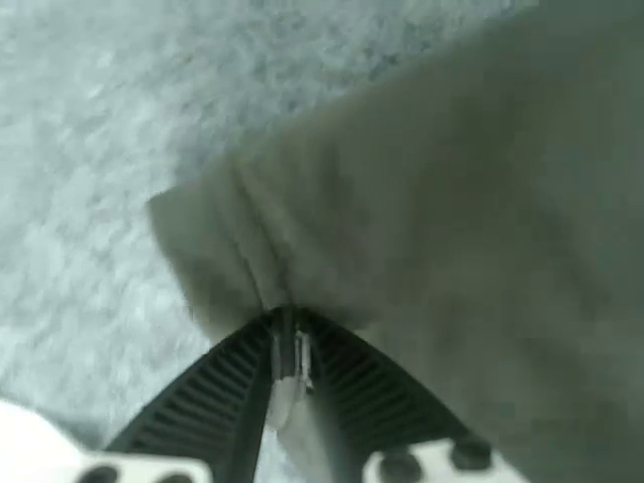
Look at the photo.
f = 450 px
Query: Depth to the spot at (372, 111), please. A rough figure will do.
Result: 12 centimeters
Query: Which one is closer to the lens, the spot at (635, 117) or the spot at (87, 252), in this image?
Result: the spot at (635, 117)
Query: Is the spot at (559, 292) more than 9 centimeters from where the picture was taken? Reply YES or NO.
Result: YES
Query: Let me know the depth of the spot at (191, 375). A rough figure will do.
Result: 10 centimeters
Query: Based on this photo, what's the distance between the spot at (559, 292) and the spot at (406, 412)? A rough figure will do.
Result: 7 centimeters
